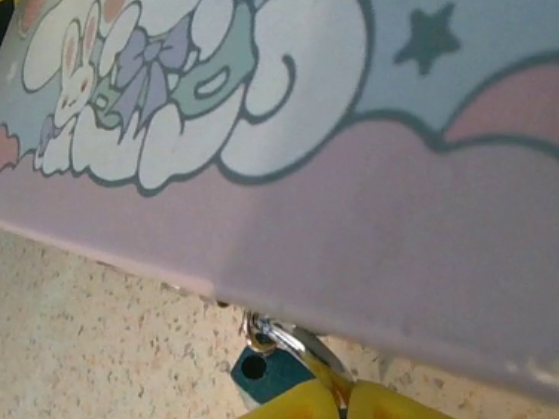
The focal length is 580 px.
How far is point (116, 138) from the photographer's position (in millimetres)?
77

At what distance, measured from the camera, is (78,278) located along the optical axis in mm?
261

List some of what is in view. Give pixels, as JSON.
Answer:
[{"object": "key", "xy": [305, 354]}, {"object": "padlock", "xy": [251, 375]}]

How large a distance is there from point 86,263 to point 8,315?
85mm

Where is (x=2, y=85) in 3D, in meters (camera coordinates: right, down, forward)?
(-0.061, -0.028, 0.134)

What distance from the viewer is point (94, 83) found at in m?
0.09

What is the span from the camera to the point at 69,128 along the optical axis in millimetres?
92

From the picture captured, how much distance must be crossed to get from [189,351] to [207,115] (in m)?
0.14

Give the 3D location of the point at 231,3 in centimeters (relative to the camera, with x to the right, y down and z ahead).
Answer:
(-0.5, -2.3, 6.4)

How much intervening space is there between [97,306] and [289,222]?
20.8 cm

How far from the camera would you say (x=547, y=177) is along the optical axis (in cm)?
3.5

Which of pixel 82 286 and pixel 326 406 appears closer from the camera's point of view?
pixel 326 406

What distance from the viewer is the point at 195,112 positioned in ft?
0.21

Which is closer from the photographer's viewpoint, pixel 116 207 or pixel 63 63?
pixel 116 207

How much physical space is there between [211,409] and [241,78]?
130 millimetres

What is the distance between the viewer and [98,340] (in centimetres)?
23.0

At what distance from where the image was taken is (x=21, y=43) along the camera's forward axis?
5.25 inches

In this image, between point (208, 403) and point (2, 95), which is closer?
point (2, 95)
